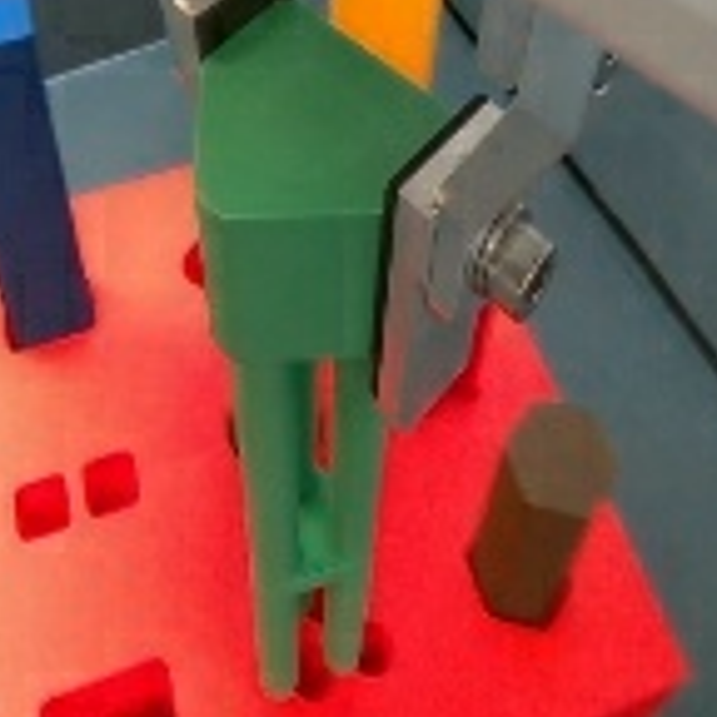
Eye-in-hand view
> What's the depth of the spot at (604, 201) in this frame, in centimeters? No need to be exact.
43 cm
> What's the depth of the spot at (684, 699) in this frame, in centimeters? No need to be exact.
30 cm
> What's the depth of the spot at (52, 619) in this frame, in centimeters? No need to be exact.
24 cm
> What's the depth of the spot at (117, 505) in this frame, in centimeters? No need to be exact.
29 cm
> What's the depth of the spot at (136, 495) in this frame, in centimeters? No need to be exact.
29 cm
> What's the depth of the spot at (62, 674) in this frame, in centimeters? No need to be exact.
24 cm
